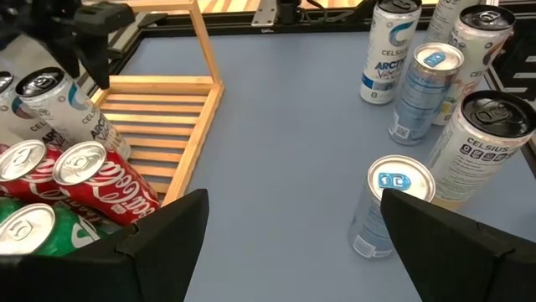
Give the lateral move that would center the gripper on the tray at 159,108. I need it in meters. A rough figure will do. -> That's 0.21 meters left.
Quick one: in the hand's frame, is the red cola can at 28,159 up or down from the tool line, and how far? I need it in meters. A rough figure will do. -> Go 0.05 meters down.
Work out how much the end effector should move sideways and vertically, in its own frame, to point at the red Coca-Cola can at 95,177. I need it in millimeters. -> Move 184 millimeters left and 58 millimeters down.
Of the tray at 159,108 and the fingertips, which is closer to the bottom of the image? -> The fingertips are closer to the bottom edge than the tray at 159,108.
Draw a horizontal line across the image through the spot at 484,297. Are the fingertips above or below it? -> The fingertips appear above the spot at 484,297 in the image.
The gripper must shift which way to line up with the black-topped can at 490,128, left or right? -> Right, that's it.
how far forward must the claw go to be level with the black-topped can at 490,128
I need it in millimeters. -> 116 millimeters more.
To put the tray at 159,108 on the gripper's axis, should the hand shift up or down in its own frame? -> It's down in the gripper's frame.
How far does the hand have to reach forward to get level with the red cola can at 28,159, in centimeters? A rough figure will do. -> 16 centimeters or so.
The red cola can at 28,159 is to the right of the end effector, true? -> No
